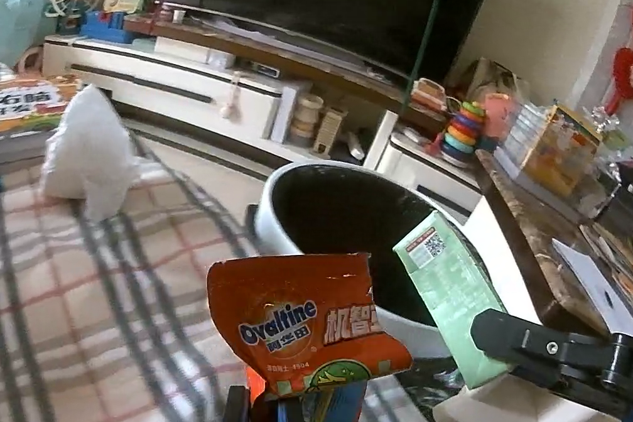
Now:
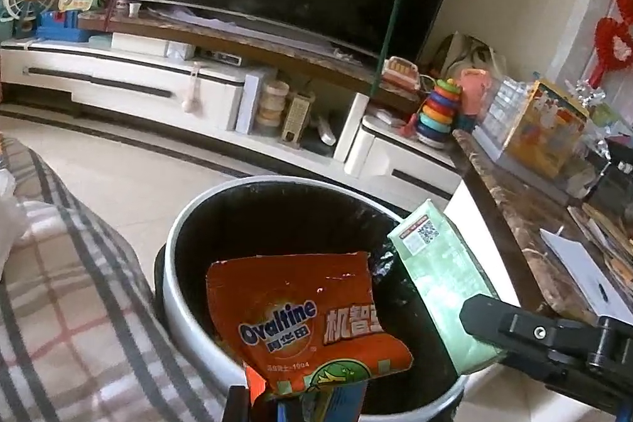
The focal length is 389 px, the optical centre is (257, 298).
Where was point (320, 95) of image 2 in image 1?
[352, 110]
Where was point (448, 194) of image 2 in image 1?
[467, 211]
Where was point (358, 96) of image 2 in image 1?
[388, 113]
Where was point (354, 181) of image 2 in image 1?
hidden
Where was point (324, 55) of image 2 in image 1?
[358, 73]
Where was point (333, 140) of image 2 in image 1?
[362, 154]
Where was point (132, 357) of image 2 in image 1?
hidden
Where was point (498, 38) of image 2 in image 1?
[522, 65]
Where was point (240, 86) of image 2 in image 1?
[277, 98]
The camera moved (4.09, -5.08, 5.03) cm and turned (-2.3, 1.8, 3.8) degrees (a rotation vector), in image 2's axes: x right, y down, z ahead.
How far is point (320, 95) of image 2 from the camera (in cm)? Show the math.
Match in image 1: (352, 110)
Lens distortion: too large to triangulate
Depth by eye ~ 128.1 cm
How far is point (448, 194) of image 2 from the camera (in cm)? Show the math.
Match in image 1: (467, 211)
Lens distortion: too large to triangulate
Depth by eye ~ 117.9 cm
